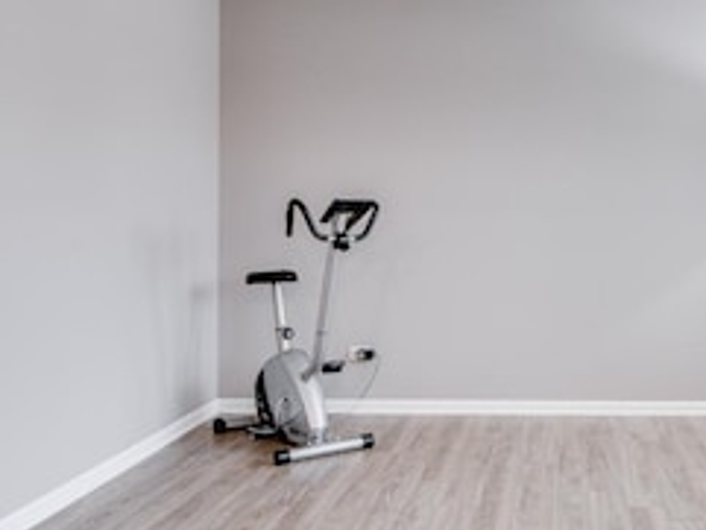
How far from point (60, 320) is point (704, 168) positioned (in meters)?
3.44

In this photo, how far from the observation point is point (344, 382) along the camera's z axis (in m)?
5.47

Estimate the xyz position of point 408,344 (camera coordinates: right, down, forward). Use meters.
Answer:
(0.36, 0.47, 5.38)

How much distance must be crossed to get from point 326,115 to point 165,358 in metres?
1.64

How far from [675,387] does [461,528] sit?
2122 mm

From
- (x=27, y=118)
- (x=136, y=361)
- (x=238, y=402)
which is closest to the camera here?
(x=27, y=118)

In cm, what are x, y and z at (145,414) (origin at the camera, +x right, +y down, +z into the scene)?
(-99, 74, 486)

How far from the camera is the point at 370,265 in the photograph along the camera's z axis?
540cm

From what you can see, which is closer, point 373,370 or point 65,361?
point 65,361

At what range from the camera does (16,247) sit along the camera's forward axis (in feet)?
12.4

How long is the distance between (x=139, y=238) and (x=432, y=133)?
1.71m

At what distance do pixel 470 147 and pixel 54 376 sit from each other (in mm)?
2496

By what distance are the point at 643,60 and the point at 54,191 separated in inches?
125

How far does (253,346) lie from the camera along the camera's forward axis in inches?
221

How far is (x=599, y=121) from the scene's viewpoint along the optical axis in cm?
502

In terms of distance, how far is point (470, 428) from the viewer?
16.4ft

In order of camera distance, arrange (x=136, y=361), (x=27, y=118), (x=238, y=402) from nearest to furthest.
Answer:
(x=27, y=118) → (x=136, y=361) → (x=238, y=402)

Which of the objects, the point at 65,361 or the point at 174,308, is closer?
the point at 65,361

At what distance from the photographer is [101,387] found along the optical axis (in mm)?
4445

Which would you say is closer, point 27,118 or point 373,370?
point 27,118

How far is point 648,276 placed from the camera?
16.5 ft

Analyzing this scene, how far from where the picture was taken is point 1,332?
372 cm

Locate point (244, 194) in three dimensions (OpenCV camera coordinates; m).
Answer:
(-0.61, -0.44, 5.59)
